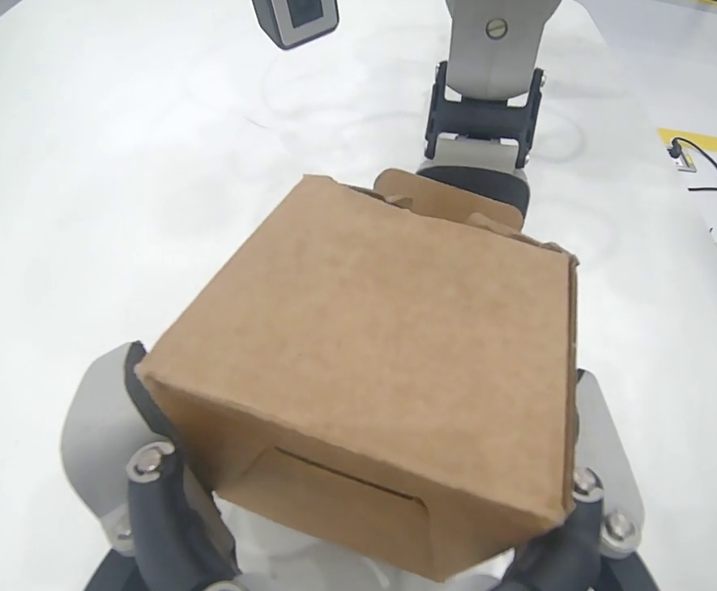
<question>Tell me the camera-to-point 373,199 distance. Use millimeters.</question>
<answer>117 millimetres</answer>
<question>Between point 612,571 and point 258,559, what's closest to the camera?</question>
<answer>point 612,571</answer>
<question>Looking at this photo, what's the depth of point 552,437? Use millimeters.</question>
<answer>74 millimetres</answer>
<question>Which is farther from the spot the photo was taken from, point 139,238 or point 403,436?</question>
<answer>point 139,238</answer>
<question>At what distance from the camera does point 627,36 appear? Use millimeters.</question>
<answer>1899 millimetres</answer>
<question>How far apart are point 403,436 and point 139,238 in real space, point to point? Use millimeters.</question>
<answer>196 millimetres</answer>
